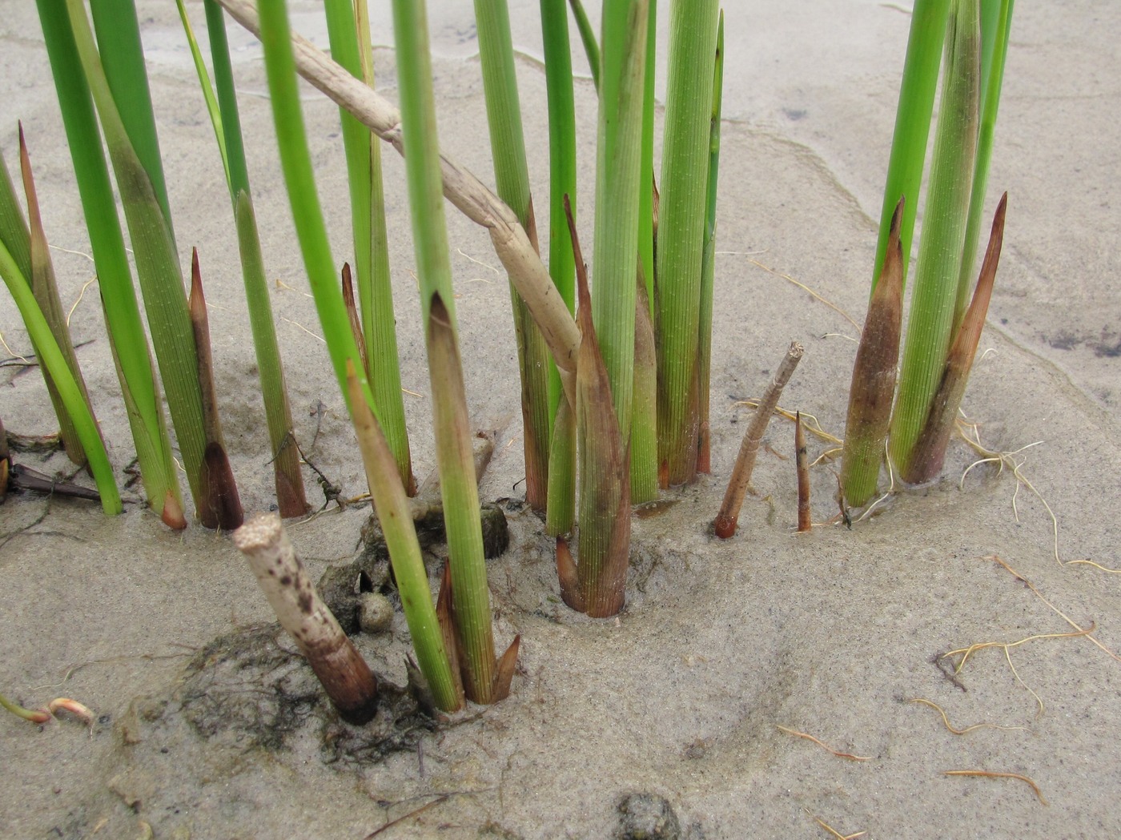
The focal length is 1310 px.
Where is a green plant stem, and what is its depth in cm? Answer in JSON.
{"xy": [708, 274], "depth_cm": 45.4}
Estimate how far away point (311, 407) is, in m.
0.564
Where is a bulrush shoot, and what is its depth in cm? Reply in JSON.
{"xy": [597, 479], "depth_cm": 40.4}
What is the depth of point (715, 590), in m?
0.449
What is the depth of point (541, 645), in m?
0.427
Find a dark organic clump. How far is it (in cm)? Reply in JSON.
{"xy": [285, 702], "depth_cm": 39.4}
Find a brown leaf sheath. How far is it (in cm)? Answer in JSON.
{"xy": [874, 375], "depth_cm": 46.1}
